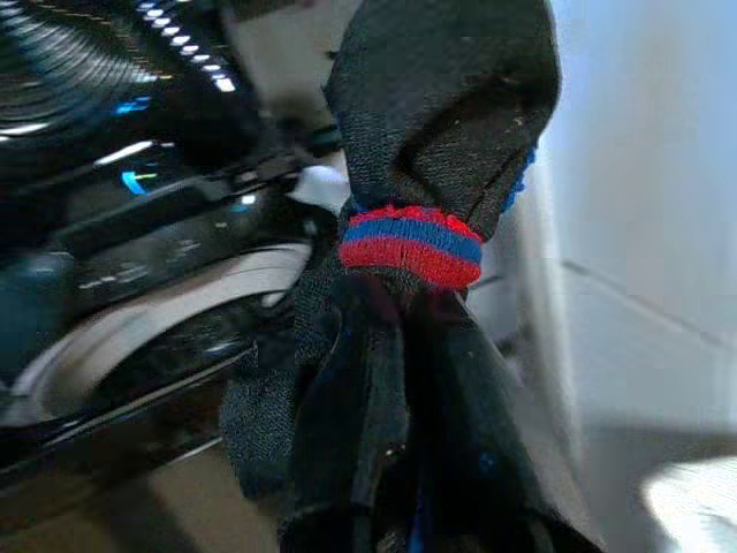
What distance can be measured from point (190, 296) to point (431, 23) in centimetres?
67.8

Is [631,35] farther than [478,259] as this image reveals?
Yes

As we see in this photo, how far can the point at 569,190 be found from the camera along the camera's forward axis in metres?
0.263

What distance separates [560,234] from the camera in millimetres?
289

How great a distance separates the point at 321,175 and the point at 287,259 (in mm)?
147

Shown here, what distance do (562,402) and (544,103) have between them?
33.2 centimetres

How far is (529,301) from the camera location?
340 mm

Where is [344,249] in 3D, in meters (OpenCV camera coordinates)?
(-0.005, -0.004, 0.102)

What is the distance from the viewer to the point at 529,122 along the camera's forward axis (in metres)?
0.094

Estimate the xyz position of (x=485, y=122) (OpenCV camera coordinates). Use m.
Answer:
(0.023, -0.029, 0.091)

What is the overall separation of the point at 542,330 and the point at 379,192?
0.284 m

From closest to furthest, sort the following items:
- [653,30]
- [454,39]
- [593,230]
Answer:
[454,39] < [653,30] < [593,230]

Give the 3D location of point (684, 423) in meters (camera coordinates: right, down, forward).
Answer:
(0.164, 0.080, 0.240)

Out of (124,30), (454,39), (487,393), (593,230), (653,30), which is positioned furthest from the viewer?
(124,30)

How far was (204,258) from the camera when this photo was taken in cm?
65.1

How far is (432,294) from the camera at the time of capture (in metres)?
0.088

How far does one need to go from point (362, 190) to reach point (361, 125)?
0.014 metres

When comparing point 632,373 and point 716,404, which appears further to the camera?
point 632,373

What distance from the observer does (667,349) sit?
0.235 metres

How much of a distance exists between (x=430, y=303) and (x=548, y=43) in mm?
53

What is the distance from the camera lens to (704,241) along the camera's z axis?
0.190 meters

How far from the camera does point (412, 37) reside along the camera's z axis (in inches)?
3.48

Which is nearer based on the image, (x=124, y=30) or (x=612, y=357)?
(x=612, y=357)
